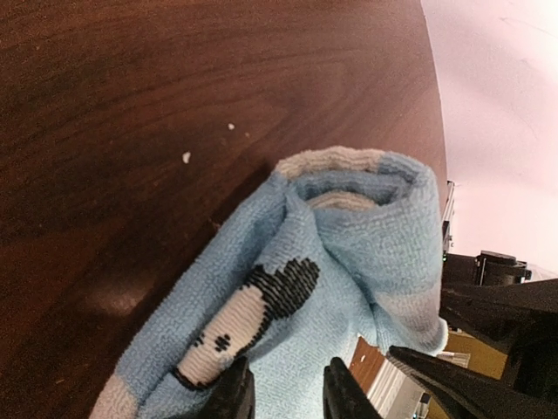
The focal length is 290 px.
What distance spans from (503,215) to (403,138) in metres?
0.432

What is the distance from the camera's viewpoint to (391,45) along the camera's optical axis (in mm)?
221

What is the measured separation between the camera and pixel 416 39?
0.291 metres

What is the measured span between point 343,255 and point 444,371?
64 mm

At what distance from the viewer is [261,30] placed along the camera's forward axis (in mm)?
103

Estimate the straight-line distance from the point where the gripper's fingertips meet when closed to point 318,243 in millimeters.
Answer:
46

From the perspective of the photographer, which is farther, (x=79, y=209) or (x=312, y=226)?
(x=312, y=226)

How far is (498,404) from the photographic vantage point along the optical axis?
0.073m

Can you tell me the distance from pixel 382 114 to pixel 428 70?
0.222 m

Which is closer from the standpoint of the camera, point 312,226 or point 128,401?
point 128,401

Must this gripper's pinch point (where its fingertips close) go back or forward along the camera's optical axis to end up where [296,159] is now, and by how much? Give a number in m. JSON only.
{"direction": "forward", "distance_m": 0.022}

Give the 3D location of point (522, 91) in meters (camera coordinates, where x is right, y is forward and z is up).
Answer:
(0.397, 0.350, 0.213)

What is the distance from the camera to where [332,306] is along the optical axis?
12.5 centimetres

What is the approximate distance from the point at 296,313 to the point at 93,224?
7.3 cm

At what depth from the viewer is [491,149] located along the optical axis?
440 mm

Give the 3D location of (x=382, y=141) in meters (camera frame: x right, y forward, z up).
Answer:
(0.072, 0.208, 0.057)

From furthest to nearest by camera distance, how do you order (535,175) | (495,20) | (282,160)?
(535,175), (495,20), (282,160)

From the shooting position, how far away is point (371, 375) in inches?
9.96

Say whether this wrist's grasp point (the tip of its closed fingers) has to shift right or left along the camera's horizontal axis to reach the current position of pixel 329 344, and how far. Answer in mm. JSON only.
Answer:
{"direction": "right", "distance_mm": 20}

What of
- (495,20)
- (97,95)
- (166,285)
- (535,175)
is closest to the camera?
(97,95)

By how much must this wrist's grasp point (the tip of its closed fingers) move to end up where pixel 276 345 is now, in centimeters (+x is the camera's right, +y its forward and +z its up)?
(-0.5, 0.9, 0.6)

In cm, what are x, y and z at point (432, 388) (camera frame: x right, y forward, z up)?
(6.5, 10.4, -7.5)

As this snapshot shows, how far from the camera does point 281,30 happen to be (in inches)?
4.43

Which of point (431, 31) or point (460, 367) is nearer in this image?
point (460, 367)

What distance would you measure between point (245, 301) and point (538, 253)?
2.315 feet

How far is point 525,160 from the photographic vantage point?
409 millimetres

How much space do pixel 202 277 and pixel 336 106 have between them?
0.384 feet
